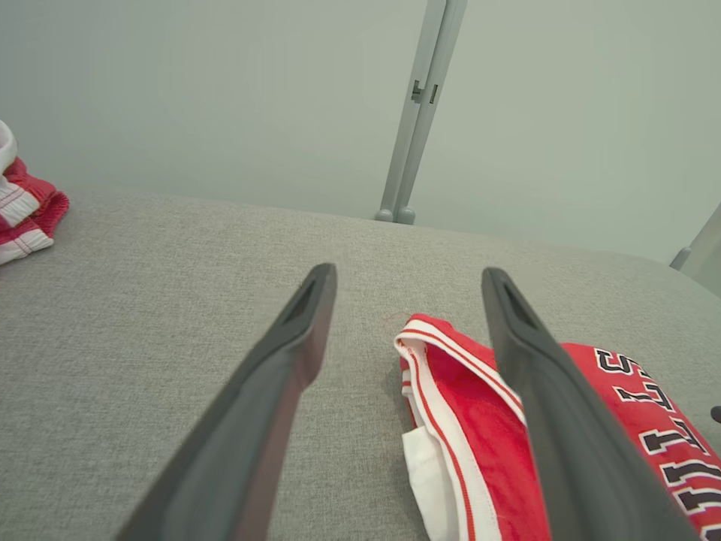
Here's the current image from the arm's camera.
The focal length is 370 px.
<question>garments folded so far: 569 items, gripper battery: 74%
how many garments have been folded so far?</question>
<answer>569 items have been folded so far.</answer>
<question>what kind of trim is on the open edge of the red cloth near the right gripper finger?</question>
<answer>It has a white band with thin red stripes.</answer>
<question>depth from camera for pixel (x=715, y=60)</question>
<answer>~67.2 cm</answer>
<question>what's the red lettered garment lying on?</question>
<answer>the grey fabric-textured surface</answer>
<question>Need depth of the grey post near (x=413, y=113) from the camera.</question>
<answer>~66.0 cm</answer>
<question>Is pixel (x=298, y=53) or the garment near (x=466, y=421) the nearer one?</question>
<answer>The garment near (x=466, y=421)</answer>
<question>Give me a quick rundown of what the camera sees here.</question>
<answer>Two grey gripper fingers reach over a grey, fabric-textured surface with a pale panel and metal posts behind it. A red and white garment with lettering lies at the lower right, partly behind the right finger. Another bit of red and white cloth sits at the left edge.</answer>
